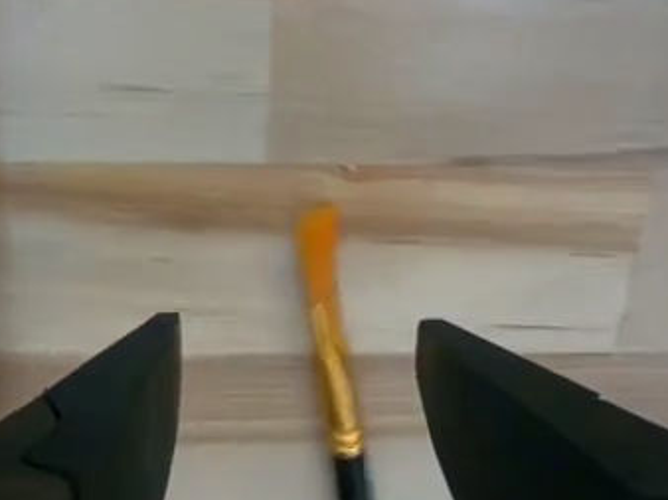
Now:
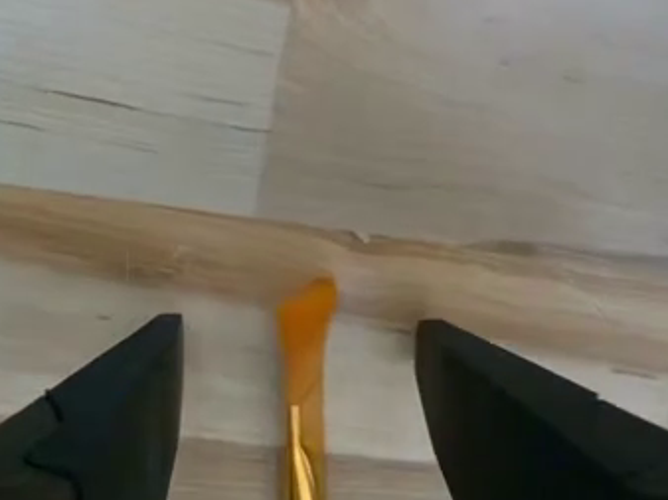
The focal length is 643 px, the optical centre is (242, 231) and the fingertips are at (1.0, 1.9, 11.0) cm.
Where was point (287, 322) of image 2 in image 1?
[303, 246]
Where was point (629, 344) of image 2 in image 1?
[581, 229]
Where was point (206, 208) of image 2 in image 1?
[230, 161]
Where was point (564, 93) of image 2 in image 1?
[487, 37]
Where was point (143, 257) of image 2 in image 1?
[187, 207]
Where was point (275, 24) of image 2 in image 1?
[263, 14]
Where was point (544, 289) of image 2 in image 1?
[502, 192]
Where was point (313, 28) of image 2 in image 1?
[291, 13]
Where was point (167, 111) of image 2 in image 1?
[192, 90]
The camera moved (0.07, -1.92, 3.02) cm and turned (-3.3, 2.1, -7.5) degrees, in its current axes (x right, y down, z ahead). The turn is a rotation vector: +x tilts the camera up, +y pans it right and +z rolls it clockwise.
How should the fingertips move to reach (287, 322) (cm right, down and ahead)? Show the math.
In image 1: (303, 246)
Lens distortion: small
With the camera's turn undone = (303, 246) rotated by (3.3, -2.1, 7.5) degrees = (279, 215)
Parallax in y = 215 - 322 = -107 px
Pixels from centre = 215 - 231 = -16 px
Depth = (focal length * move down - pixels from centre * move ahead) / parallax = (643 * (-1.92) - (-16) * 3.02) / (-107) = (-1234.56 - (-48.32)) / (-107) = -1186.24 / (-107) = 11.1 cm
Right of the camera = (x - centre x) * depth / focal length = (287 - 242) * 11.1 / 643 = 0.8 cm
Down from the camera = (y - centre y) * depth / focal length = (322 - 231) * 11.1 / 643 = 1.6 cm
From the fingertips = (right, down, depth) - fingertips = (0.8, 1.6, 11.1) - (1.0, 1.9, 11.0) = (-0.2, -0.3, 0.1) cm
Between the fingers? yes
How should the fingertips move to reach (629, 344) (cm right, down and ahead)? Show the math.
In image 1: (581, 229)
Lens distortion: small
With the camera's turn undone = (581, 229) rotated by (3.3, -2.1, 7.5) degrees = (551, 234)
Parallax in y = 234 - 344 = -110 px
Pixels from centre = 234 - 231 = 3 px
Depth = (focal length * move down - pixels from centre * move ahead) / parallax = (643 * (-1.92) - 3 * 3.02) / (-110) = (-1234.56 - 9.06) / (-110) = -1243.62 / (-110) = 11.3 cm
Right of the camera = (x - centre x) * depth / focal length = (629 - 242) * 11.3 / 643 = 6.8 cm
Down from the camera = (y - centre y) * depth / focal length = (344 - 231) * 11.3 / 643 = 2.0 cm
From the fingertips = (right, down, depth) - fingertips = (6.8, 2.0, 11.3) - (1.0, 1.9, 11.0) = (5.8, 0.1, 0.3) cm
Between the fingers? no
